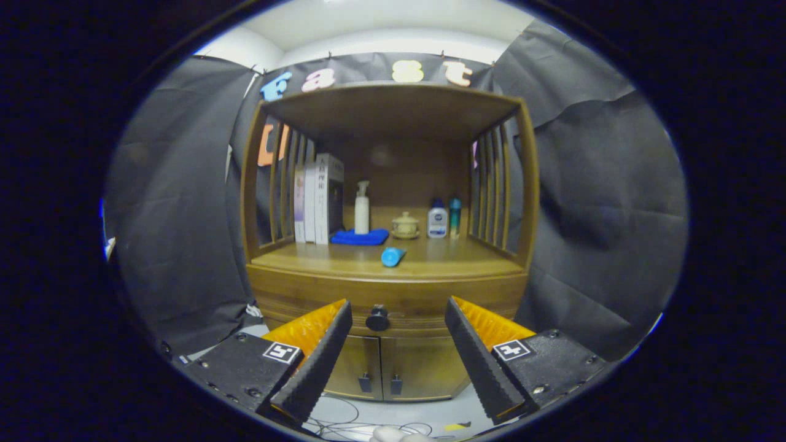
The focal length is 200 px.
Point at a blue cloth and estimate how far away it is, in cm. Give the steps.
Pixel: (375, 237)
Endpoints: (332, 237), (387, 237)
Apparent size = 387 - 332 = 55 px
True size ≈ 13.3 cm
Distance = focal length * true size / apparent size = 200 * 13.3 / 55 = 48.4 cm
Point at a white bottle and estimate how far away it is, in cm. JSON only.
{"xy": [361, 200], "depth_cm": 54.1}
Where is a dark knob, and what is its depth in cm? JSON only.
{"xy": [377, 323], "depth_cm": 22.5}
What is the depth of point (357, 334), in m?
0.255
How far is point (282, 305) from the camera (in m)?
0.257
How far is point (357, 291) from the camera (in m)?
0.252
